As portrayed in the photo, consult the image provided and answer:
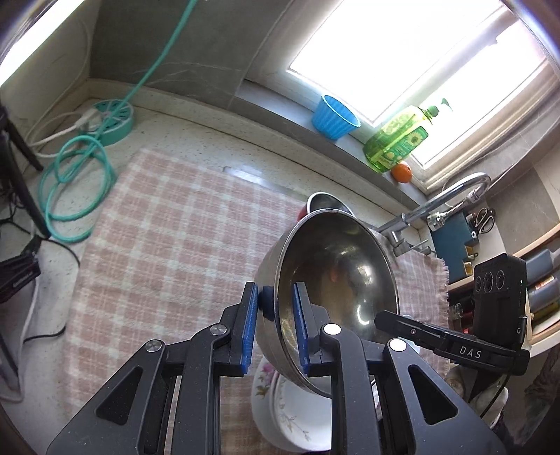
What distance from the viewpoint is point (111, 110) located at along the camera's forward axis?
263mm

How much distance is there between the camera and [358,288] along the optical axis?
187 millimetres

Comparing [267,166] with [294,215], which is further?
[267,166]

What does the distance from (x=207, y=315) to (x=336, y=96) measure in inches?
22.47

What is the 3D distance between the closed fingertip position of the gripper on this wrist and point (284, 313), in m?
0.03

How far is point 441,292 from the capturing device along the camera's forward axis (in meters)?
0.55

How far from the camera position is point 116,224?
0.21m

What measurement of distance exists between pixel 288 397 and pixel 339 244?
186 millimetres

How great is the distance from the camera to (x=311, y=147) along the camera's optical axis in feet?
1.52

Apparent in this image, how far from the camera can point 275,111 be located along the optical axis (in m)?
0.40

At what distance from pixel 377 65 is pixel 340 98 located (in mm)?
146

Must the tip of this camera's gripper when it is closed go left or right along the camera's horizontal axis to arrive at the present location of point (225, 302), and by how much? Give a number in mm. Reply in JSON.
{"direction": "left", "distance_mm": 60}

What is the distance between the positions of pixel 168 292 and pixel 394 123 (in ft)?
1.90

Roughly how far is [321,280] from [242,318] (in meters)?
0.10

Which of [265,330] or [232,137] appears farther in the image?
[232,137]

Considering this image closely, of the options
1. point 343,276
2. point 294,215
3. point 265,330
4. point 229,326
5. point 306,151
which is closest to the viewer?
point 229,326

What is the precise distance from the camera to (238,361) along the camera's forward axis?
0.07 meters

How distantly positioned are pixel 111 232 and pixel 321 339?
25.2cm

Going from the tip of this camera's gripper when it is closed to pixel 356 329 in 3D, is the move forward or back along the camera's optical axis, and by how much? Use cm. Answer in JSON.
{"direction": "forward", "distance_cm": 4.1}

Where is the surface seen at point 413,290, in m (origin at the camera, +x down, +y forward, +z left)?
(0.154, 0.471, -0.363)

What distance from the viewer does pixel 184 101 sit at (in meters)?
0.34

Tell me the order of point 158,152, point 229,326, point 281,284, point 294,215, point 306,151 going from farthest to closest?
point 306,151 > point 294,215 > point 158,152 > point 281,284 > point 229,326

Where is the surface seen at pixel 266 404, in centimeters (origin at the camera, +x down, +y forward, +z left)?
(19.0, 18.3, 1.0)

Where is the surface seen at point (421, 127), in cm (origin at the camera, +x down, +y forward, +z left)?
(-24.9, 37.9, -34.5)

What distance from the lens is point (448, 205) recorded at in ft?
2.02

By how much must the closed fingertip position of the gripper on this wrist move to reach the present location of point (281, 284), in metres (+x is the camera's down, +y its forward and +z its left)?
(0.003, 0.025, -0.004)
